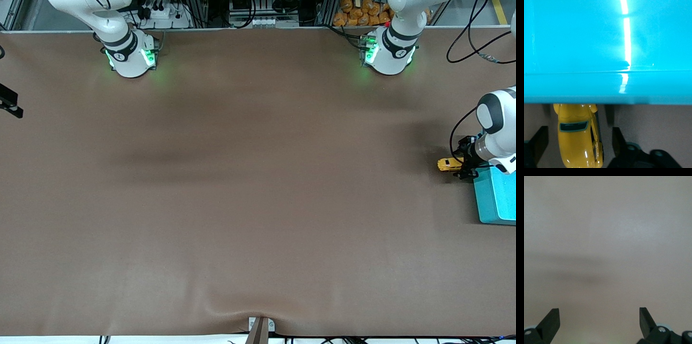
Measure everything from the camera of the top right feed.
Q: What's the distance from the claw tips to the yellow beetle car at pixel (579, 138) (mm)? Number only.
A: 29
